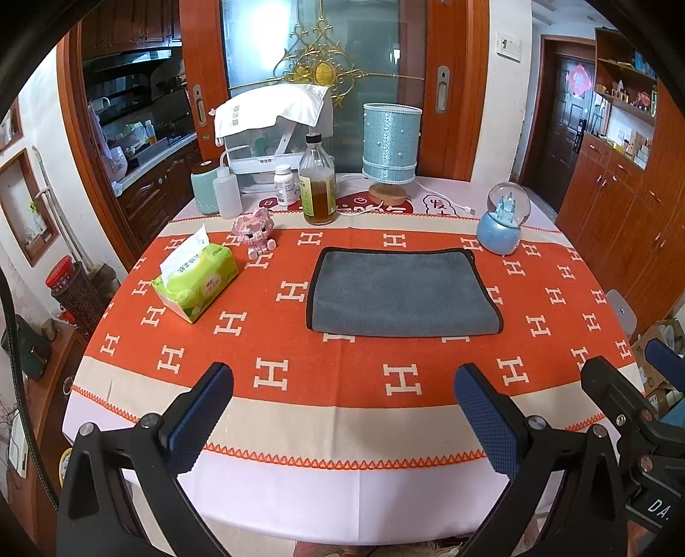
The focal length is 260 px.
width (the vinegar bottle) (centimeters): 7
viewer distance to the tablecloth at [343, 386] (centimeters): 32
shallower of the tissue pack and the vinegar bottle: tissue pack
